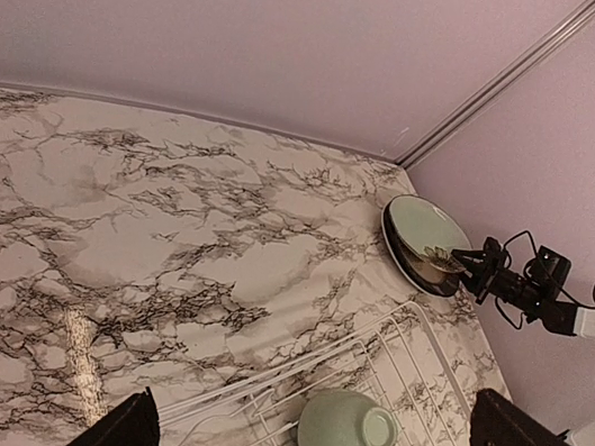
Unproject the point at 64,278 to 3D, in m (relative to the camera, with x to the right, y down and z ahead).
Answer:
(-0.227, 0.054, 0.320)

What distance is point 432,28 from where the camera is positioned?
58.2 cm

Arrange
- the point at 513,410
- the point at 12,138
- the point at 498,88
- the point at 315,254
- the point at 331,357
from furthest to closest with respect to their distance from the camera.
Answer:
the point at 498,88 → the point at 315,254 → the point at 331,357 → the point at 12,138 → the point at 513,410

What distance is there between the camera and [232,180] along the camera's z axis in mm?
540

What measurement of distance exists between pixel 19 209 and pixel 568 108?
3.213 ft

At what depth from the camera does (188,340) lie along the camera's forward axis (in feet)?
1.214

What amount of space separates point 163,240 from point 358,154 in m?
0.535

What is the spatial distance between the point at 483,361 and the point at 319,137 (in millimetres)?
587

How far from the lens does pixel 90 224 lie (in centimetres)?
36.8

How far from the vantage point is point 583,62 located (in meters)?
0.629

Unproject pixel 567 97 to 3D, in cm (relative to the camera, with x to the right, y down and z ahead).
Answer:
(60.0, -28.1, 66.6)

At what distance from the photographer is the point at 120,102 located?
1.583 feet

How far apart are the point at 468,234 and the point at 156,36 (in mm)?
778

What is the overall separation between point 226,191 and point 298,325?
0.206m

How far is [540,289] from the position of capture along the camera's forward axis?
0.565 meters

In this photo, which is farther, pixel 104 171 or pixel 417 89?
pixel 417 89

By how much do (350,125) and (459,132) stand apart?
12.33 inches

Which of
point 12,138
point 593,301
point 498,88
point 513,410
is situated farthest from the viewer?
point 498,88

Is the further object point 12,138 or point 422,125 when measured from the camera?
point 422,125

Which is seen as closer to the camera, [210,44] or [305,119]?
[210,44]

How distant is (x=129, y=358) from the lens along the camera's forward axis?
0.321 metres

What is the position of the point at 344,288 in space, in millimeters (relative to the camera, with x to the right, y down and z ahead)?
(70, 98, 560)

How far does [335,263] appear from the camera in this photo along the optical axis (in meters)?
0.581
